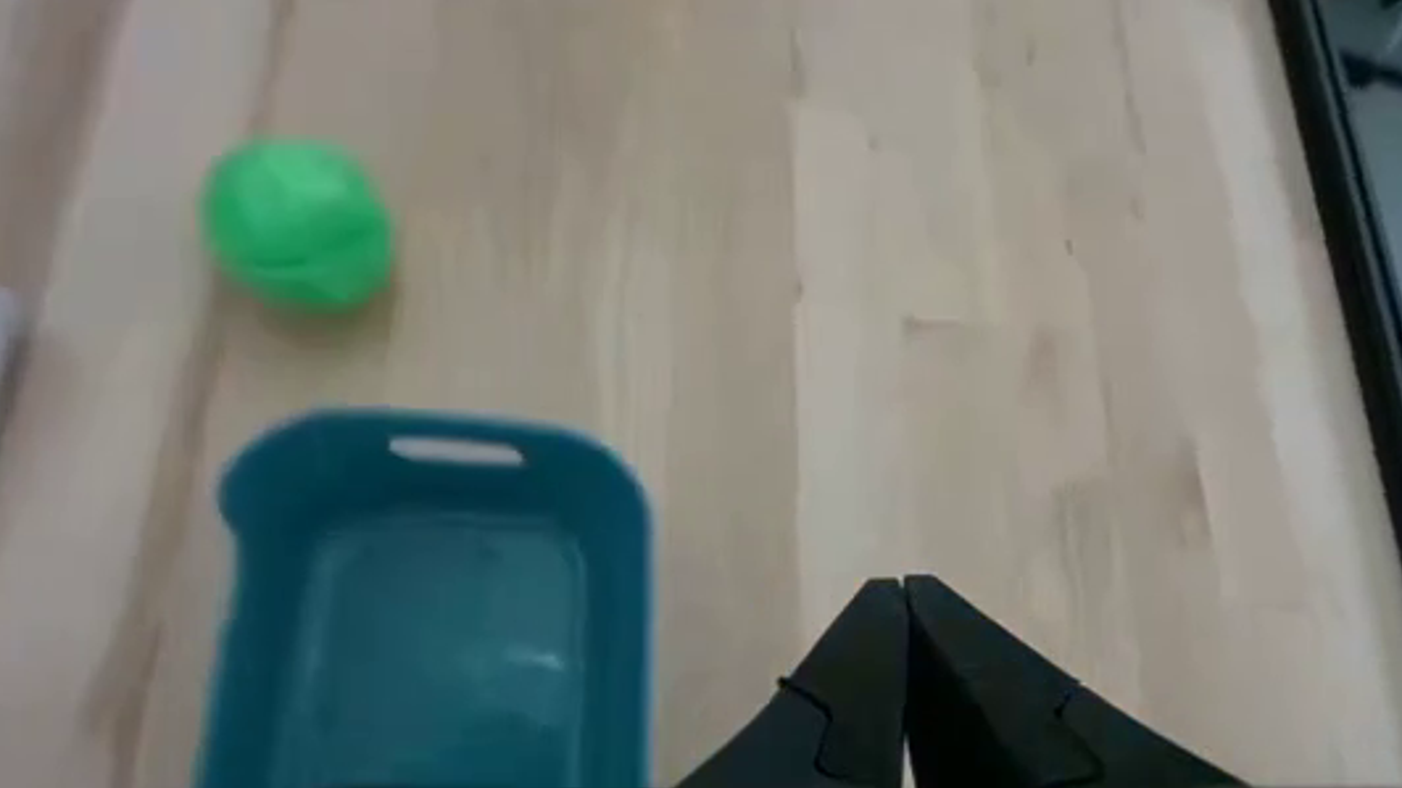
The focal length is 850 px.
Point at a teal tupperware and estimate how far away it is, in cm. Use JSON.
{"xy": [433, 662], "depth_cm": 24.9}
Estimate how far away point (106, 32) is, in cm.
27.3
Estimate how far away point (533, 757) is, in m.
0.25
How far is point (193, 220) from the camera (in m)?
0.27
